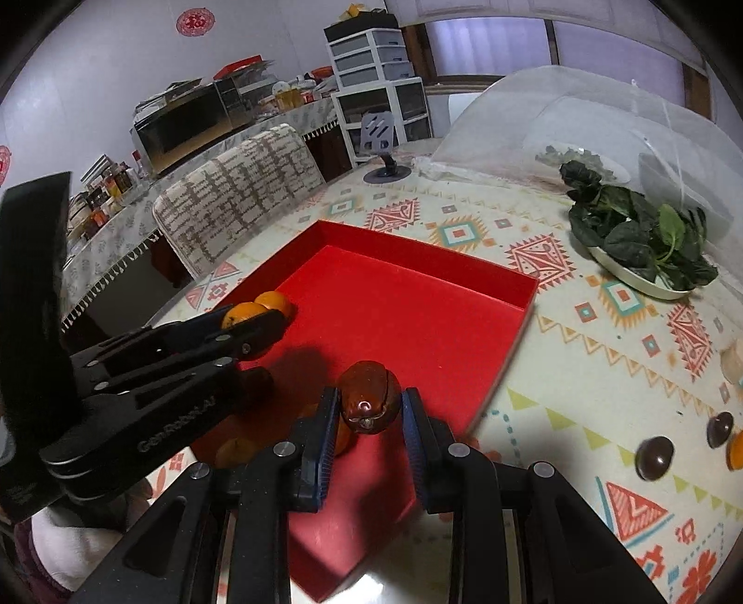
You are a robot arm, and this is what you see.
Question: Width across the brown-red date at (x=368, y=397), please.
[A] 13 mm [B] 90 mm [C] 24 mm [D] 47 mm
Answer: [C] 24 mm

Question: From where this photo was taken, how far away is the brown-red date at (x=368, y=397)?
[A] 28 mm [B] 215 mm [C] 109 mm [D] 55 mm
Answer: [C] 109 mm

